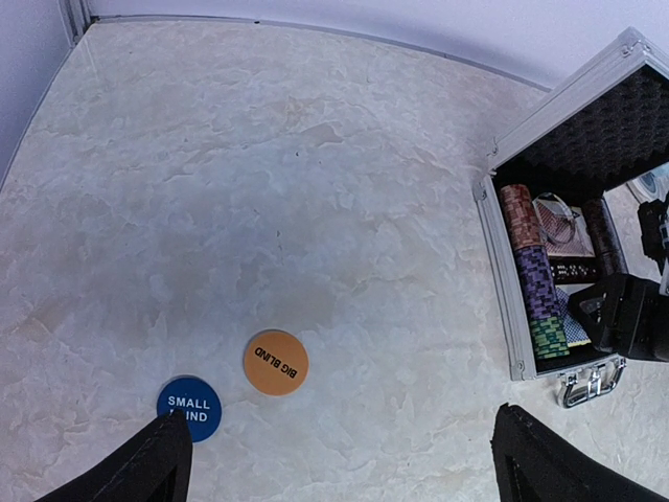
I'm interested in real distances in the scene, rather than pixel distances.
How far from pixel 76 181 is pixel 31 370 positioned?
0.17 metres

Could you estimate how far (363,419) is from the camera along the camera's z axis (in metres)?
0.26

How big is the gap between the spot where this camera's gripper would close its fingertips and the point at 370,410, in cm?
19.0

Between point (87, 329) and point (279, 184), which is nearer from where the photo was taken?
point (87, 329)

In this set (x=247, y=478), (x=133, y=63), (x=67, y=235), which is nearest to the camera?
(x=247, y=478)

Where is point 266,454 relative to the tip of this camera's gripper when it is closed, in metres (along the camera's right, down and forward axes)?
(-0.052, 0.097, 0.144)

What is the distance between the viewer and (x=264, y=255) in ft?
0.98

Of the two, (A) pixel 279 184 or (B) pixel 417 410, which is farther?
(A) pixel 279 184

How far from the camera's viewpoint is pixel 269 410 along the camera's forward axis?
0.25 m

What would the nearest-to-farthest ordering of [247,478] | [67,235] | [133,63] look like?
[247,478], [67,235], [133,63]

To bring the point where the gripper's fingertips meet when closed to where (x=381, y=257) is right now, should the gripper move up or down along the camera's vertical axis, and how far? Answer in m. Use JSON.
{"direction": "up", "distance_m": 0.046}

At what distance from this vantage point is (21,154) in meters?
0.28

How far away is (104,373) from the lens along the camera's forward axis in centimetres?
23.2

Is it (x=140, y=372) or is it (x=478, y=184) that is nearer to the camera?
(x=140, y=372)

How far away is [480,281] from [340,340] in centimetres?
15.0

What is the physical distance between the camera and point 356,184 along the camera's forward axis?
1.138ft

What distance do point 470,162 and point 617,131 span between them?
0.17 m

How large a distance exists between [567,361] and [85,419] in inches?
16.17

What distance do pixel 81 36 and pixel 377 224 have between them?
0.50 meters

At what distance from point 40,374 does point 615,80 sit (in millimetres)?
481

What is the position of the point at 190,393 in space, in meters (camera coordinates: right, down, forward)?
(-0.106, 0.103, 0.242)

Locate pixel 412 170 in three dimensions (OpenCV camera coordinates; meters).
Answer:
(0.079, -0.083, 0.369)

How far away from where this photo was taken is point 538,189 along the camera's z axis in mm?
358

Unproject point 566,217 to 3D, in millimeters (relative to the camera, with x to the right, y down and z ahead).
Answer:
(259, -39, 359)

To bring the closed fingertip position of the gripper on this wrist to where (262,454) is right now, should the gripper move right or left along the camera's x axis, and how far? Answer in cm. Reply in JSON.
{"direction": "left", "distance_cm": 5.4}

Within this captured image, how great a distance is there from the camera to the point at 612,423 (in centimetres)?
30.7

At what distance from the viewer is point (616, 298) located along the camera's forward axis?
0.791 ft
